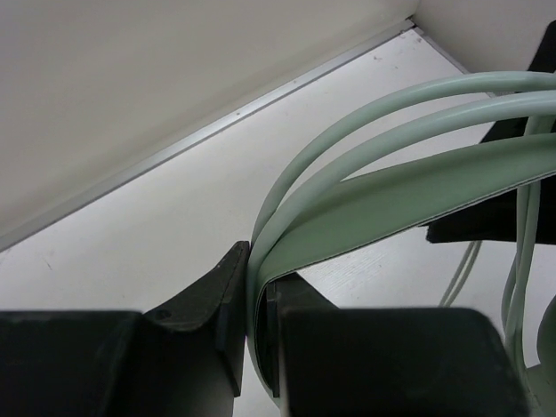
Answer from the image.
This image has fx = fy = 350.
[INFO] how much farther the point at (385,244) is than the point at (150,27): 0.093 m
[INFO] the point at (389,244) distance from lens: 0.534 m
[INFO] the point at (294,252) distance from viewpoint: 0.106 m
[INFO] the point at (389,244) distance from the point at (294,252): 0.461 m
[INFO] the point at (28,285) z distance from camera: 0.529 m
